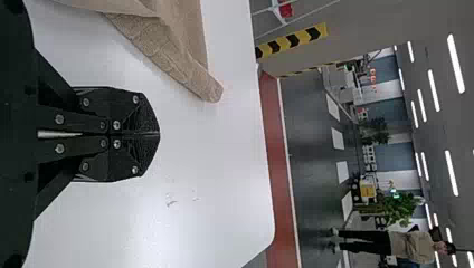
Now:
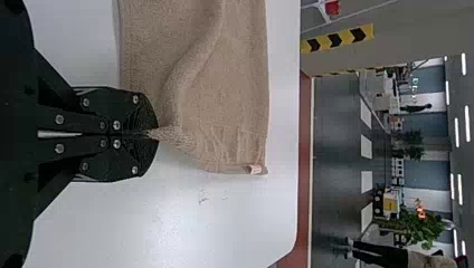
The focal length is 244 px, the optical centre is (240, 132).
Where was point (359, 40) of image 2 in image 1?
[315, 39]
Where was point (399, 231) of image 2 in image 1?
[378, 214]
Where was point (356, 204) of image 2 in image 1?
[335, 195]
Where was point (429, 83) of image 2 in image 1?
[385, 72]
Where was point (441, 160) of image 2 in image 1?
[405, 141]
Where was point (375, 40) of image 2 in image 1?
[329, 37]
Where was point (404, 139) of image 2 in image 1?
[370, 126]
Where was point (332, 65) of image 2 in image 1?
[294, 64]
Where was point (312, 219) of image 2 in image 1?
[296, 216]
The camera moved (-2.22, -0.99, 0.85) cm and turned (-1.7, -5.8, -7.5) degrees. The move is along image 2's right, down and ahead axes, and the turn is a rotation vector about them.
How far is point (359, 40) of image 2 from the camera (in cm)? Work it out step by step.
Match in image 1: (315, 39)
Lens distortion: small
Without the rotation = (315, 39) rotated by (1.7, 5.8, 7.5) degrees = (357, 40)
Parallax in x = 357 - 359 = -2 px, too small to triangulate
Depth by eye: about 204.6 cm
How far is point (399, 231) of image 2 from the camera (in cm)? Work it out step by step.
Match in image 1: (378, 214)
Lens distortion: small
Without the rotation = (378, 214) rotated by (1.7, 5.8, 7.5) degrees = (398, 231)
Parallax in x = 398 - 399 = -1 px, too small to triangulate
Depth by eye: about 699.3 cm
